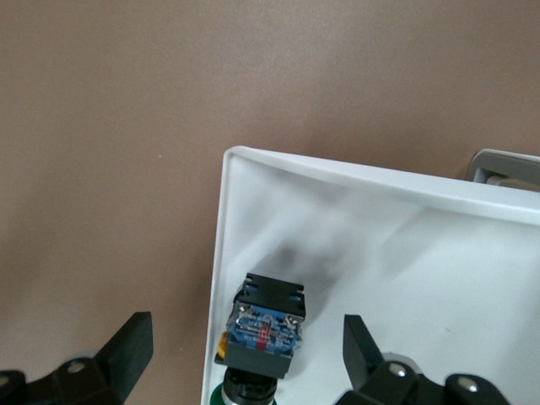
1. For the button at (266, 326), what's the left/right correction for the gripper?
About 8 mm to the right.
